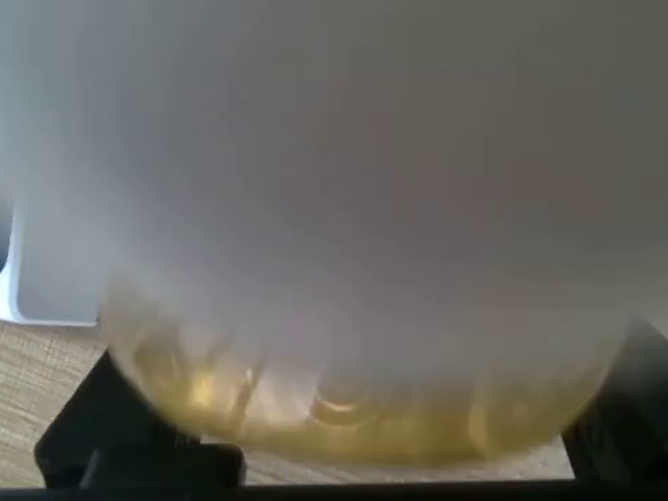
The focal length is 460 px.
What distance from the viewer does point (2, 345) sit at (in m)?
0.200

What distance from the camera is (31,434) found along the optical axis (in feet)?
0.640

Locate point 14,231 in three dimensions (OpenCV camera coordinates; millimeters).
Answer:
(-99, -6, 138)

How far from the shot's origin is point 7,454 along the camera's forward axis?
0.195 m

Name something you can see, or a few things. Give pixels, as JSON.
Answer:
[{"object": "bottle", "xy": [355, 279]}]

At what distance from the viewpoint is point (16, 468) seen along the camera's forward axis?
194 mm

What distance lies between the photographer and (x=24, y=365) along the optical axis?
19.9cm

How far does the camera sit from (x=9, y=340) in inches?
7.89

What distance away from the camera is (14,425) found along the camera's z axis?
0.196 metres

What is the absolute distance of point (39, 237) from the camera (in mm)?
141
